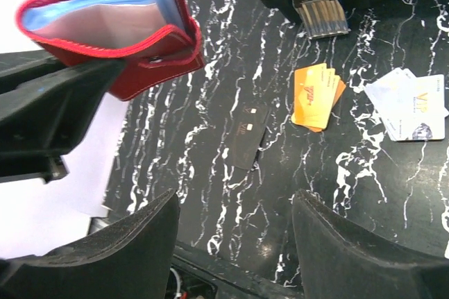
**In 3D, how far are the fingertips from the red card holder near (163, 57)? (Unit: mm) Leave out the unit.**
113

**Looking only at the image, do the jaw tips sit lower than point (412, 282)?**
no

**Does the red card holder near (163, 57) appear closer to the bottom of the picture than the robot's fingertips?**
no

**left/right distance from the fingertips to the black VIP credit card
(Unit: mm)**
18 to the right

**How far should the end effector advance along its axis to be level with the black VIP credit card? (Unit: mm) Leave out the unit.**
295

